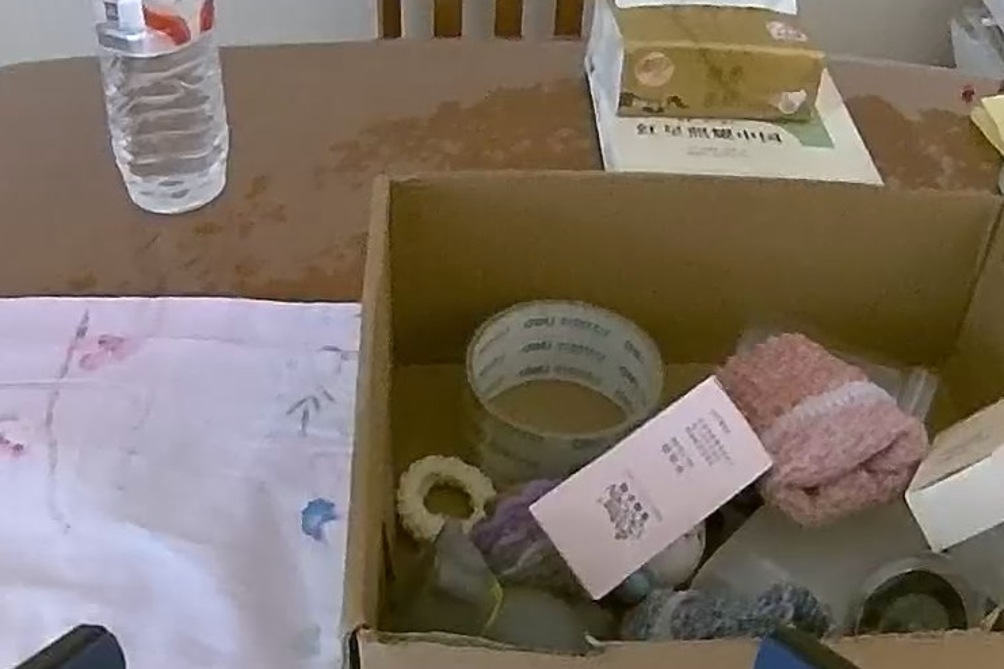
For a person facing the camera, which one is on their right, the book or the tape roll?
The tape roll
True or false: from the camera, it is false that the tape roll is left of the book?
False
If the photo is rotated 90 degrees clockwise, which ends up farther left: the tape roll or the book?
The tape roll
